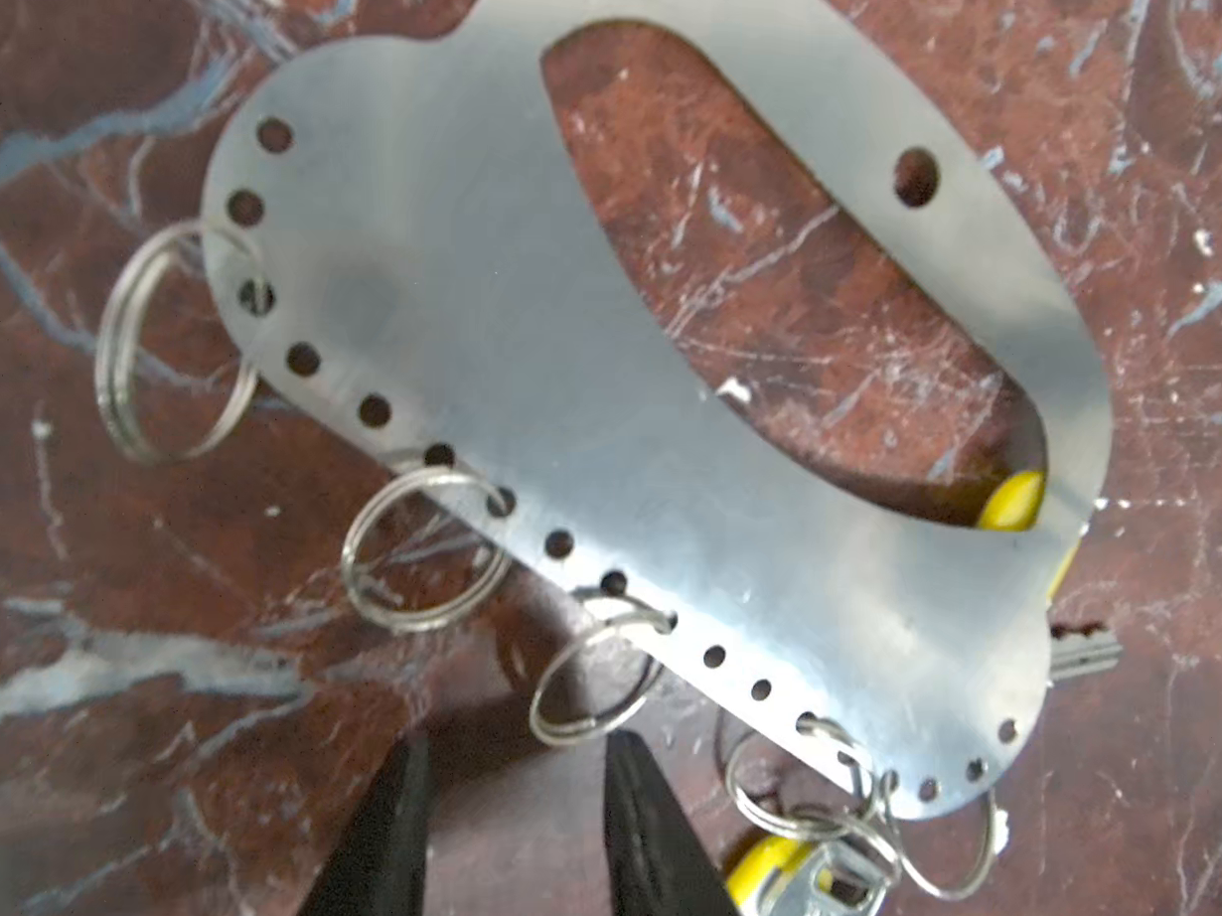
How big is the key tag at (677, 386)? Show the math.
True span ≈ 14.5 cm
Edge pixels: (471, 10), (914, 818)
Span in pixels = √((914 − 471)² + (818 − 10)²) = 921 px
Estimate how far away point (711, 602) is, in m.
0.10
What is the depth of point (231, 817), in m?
0.09
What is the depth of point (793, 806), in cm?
11.9
